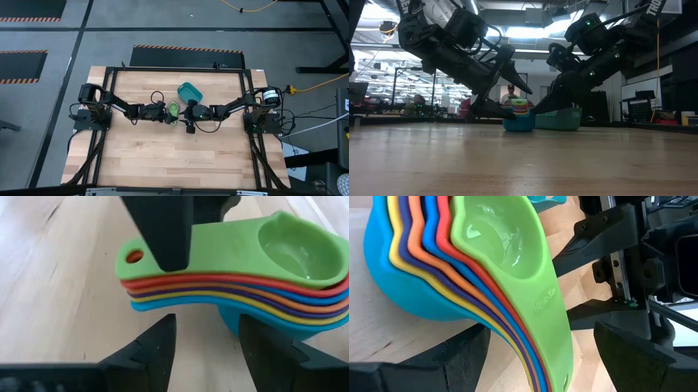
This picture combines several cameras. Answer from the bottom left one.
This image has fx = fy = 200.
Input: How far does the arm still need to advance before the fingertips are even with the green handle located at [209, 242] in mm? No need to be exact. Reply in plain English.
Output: Along the gripper's pointing direction, the green handle located at [209, 242] lies ahead of the fingertips by 9 millimetres.
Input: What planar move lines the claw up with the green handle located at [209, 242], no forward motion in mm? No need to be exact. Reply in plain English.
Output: To point right at the green handle located at [209, 242], I need to shift 1 millimetre left and 43 millimetres up.
